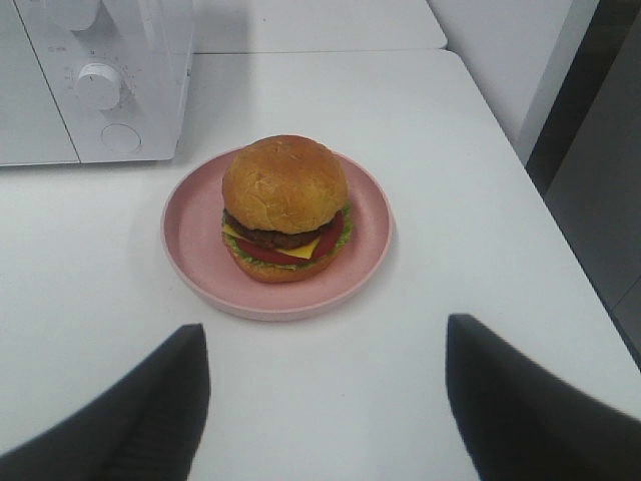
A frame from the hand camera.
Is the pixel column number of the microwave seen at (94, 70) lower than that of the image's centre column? yes
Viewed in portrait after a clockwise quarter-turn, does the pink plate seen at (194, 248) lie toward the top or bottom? top
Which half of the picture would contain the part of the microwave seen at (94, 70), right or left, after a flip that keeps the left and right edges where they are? left
